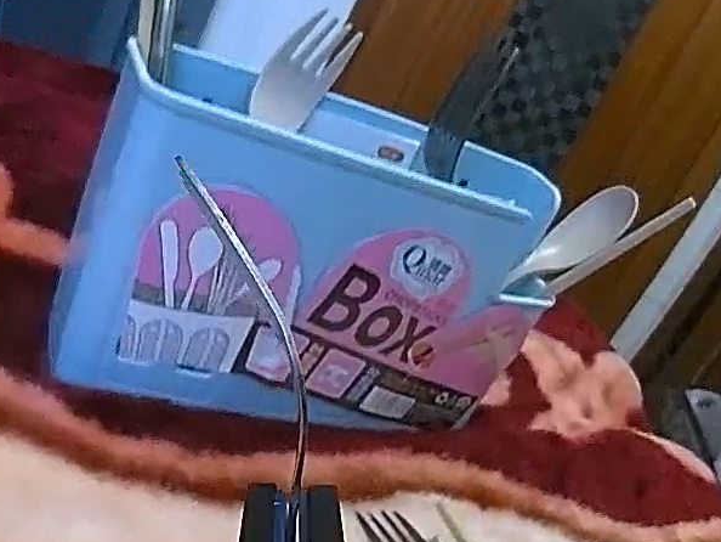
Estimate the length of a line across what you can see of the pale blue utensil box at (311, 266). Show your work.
Physical size ≈ 12.5 cm
Edges: (271, 416), (357, 101)
Size in pixels = √((357 − 271)² + (416 − 101)²) = 327 px
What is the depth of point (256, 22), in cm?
160.0
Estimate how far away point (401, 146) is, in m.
0.297
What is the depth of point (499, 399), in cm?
39.4
